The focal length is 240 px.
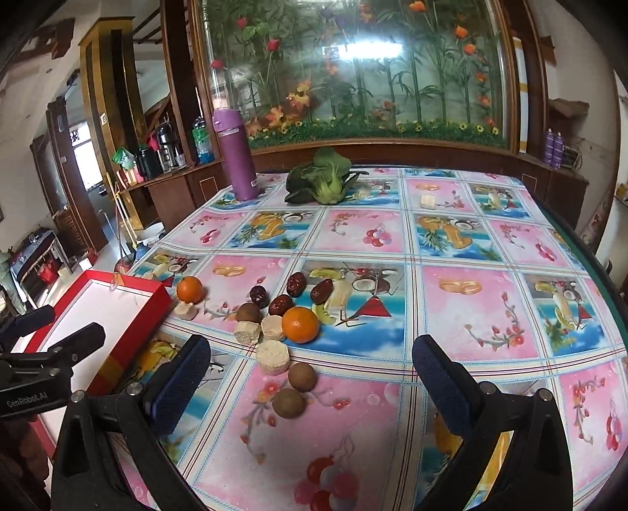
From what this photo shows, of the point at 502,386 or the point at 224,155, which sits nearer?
the point at 502,386

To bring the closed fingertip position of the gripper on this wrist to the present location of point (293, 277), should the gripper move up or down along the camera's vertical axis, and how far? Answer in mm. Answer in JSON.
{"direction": "up", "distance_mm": 24}

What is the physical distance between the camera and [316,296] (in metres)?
0.240

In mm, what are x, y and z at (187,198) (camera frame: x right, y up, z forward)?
(-800, 437, 1379)

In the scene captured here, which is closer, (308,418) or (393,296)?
(308,418)

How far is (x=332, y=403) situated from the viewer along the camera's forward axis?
16.0 centimetres

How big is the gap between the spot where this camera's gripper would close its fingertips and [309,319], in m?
0.073

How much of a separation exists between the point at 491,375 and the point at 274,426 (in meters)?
0.180

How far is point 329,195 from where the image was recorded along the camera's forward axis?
42.1cm

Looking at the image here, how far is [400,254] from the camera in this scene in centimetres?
29.2

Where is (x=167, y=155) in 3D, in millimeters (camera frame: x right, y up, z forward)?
(-1078, 830, 1444)

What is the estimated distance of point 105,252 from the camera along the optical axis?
244.2 cm

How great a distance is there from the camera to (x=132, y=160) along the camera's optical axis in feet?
4.445

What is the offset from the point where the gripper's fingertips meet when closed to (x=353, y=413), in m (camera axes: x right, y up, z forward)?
(0.030, -0.071, 0.021)

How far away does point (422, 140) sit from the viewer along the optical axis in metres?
1.047

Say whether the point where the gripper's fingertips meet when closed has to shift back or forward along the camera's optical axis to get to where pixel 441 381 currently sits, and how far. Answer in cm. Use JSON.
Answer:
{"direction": "back", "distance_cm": 5.6}

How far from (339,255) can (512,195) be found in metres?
0.441

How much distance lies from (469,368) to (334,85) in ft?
4.471

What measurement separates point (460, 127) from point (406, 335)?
135.9cm

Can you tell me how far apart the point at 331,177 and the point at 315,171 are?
0.031m

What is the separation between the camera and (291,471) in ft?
0.387

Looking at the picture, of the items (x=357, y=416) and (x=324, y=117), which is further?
(x=324, y=117)

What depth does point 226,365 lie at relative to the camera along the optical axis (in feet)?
0.649

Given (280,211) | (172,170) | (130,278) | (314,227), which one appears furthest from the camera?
(172,170)

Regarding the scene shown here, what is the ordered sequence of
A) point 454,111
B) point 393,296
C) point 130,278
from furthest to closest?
1. point 454,111
2. point 130,278
3. point 393,296

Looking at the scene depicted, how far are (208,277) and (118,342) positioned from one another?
6.18 inches

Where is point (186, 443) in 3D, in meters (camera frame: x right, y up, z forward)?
(-0.099, -0.141, 0.133)
